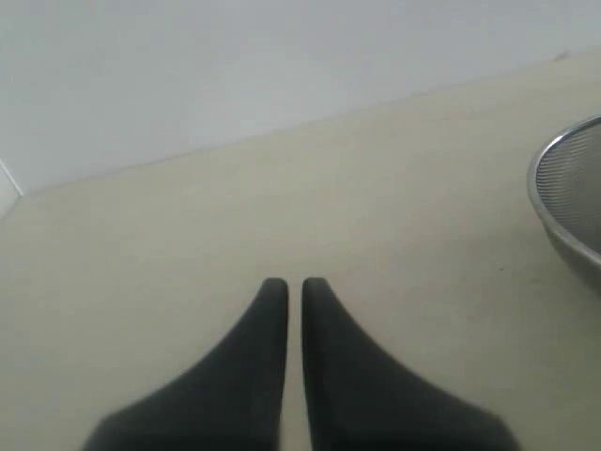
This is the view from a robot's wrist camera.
measured depth of pixel (476, 365):
11.9 inches.
estimated depth of pixel (13, 91):
26.5 inches.
estimated depth of pixel (390, 201):
19.1 inches.
Distance (pixel (476, 365), pixel (204, 41)):
21.0 inches.
pixel (204, 41) camera depth:
25.3 inches.
